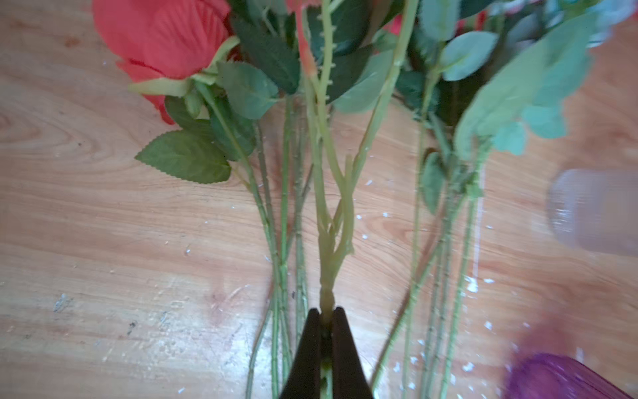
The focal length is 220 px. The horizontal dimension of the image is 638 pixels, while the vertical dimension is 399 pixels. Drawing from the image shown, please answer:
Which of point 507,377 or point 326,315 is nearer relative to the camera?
point 326,315

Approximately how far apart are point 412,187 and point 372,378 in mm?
171

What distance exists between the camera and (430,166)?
217 mm

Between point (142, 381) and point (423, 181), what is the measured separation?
0.910ft

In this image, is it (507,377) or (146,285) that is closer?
(146,285)

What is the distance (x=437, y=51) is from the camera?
0.178 m

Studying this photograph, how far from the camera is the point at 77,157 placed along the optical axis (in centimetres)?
16.2

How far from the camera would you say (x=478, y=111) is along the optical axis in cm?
17.8

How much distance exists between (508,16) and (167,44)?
27.4cm

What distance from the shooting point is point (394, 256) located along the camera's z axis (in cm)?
21.3

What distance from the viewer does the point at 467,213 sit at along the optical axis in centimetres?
23.2

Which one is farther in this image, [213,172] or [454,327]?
[454,327]

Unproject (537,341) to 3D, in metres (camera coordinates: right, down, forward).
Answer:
(0.237, 0.156, 0.248)

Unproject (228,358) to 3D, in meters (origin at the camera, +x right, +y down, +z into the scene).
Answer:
(-0.078, 0.126, 0.180)

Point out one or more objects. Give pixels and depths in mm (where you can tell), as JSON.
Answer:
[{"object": "yellow-green branching stem", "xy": [328, 263]}, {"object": "red rose", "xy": [162, 37], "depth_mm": 131}]

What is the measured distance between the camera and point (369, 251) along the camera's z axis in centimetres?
20.8

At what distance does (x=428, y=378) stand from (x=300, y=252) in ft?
0.572

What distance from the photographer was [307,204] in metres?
0.196
